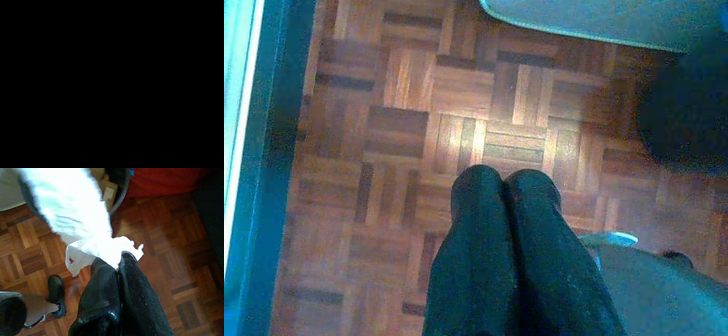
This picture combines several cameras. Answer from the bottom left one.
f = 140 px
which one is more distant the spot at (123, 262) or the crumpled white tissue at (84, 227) crumpled white tissue at (84, 227)
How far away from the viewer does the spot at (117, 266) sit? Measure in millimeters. 70
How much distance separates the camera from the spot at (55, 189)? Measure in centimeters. 9.6
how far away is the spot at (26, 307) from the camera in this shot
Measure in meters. 0.350
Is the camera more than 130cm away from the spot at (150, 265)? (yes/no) No
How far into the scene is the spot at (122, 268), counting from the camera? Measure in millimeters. 68
